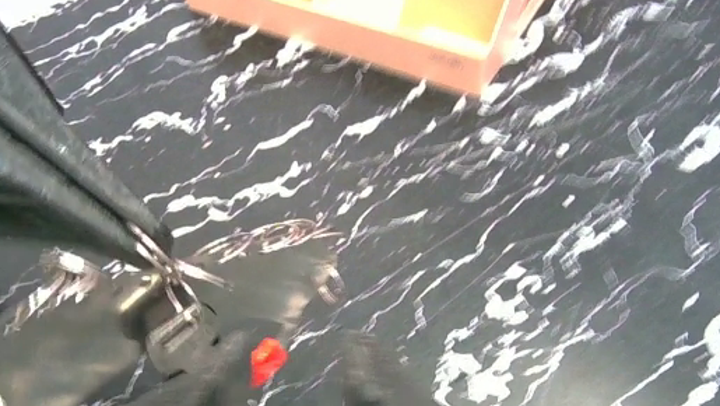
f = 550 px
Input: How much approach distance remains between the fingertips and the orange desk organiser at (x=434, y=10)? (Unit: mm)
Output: 389 millimeters more.
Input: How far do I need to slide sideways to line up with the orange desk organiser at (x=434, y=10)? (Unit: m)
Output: Roughly 0.108 meters to the right for the orange desk organiser at (x=434, y=10).
